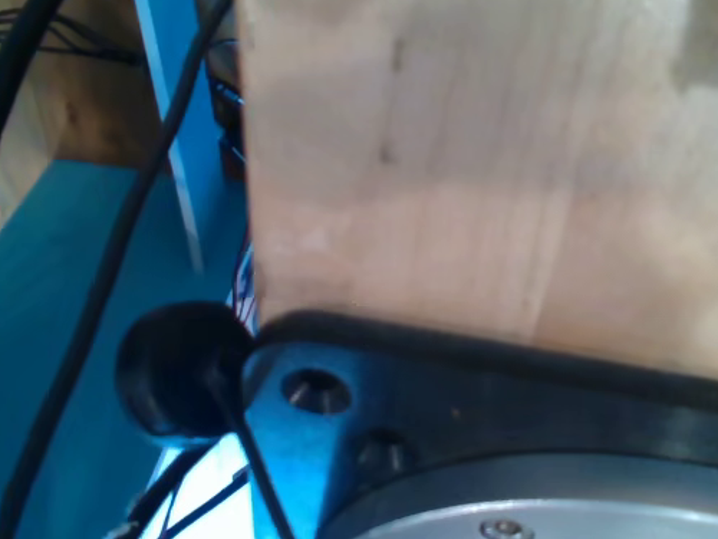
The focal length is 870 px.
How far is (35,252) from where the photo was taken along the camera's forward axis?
1224 mm

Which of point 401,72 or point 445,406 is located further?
point 445,406

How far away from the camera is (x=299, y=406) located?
14.1 centimetres

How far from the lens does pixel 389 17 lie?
98 millimetres

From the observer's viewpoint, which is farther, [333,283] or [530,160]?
[333,283]

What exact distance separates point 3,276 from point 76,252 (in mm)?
104

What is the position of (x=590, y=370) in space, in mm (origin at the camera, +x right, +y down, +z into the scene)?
(34, 15, 129)

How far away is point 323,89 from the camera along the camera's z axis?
0.106 m

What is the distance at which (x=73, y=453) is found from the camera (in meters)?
1.016

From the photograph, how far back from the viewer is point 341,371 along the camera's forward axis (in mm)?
134

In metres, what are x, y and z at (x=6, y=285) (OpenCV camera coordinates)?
(-0.479, 0.022, 1.200)

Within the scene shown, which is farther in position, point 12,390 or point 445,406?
point 12,390

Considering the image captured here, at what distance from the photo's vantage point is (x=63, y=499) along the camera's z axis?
987 millimetres

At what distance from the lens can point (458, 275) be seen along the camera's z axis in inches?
4.86

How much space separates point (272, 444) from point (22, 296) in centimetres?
112.2

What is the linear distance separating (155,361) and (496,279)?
0.058 metres

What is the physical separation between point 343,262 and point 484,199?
2.4cm

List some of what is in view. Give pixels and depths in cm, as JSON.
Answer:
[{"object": "wooden panel", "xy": [513, 131], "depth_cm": 10.6}, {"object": "metal flange", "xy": [542, 519], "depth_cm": 13.5}]
